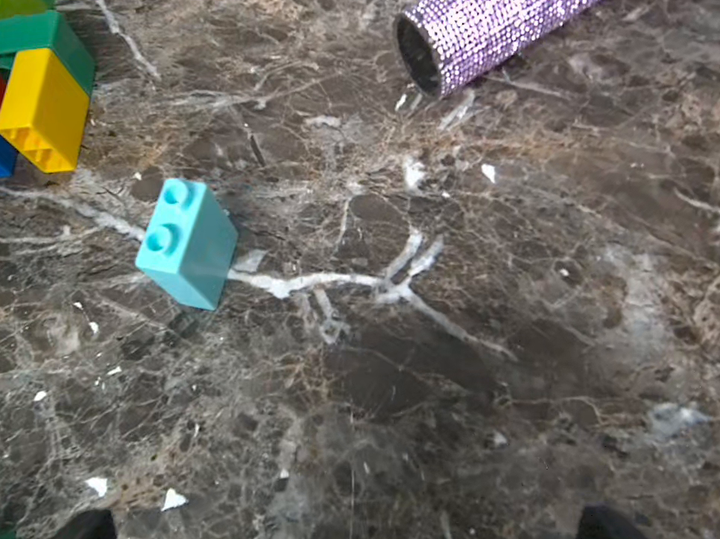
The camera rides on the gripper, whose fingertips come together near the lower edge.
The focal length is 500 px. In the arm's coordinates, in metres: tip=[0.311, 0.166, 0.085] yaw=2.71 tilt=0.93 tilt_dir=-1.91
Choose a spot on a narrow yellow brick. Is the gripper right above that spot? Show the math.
Narrow yellow brick: at (45, 100)
Spot straight below the gripper: (370, 523)
Error right in the image ≈ -0.130 m
Error up in the image ≈ 0.145 m
Image right, in the arm's axes = (cos(yaw), sin(yaw)) = (cos(2.71), sin(2.71)) = (-0.908, 0.418)
Image up, in the arm's axes = (-sin(yaw), cos(yaw)) = (-0.418, -0.908)
Move = error right × image right + error up × image up = -0.130 × (-0.908, 0.418) + 0.145 × (-0.418, -0.908) = (0.057, -0.186) m
Target = tip + move = (0.311, 0.166) + (0.057, -0.186) = (0.368, -0.020) m
Distance to move = √(0.057² + (-0.186)²) = 0.195 m
Lined up (within 0.02 m)? 0.195 ≥ 0.02, so no
